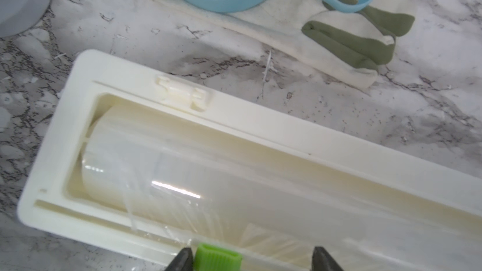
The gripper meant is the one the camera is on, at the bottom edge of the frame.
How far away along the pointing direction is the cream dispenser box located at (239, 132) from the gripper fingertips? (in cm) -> 3.7
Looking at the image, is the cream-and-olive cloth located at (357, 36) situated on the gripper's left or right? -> right
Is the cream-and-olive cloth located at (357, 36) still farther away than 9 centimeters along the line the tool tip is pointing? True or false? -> True
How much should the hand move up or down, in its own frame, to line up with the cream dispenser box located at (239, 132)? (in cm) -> 4.8 up
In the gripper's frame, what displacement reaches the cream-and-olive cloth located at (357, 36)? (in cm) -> 10.2 to the right, 9.4 up, 15.0 forward
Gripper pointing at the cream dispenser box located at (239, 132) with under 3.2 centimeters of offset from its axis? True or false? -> False
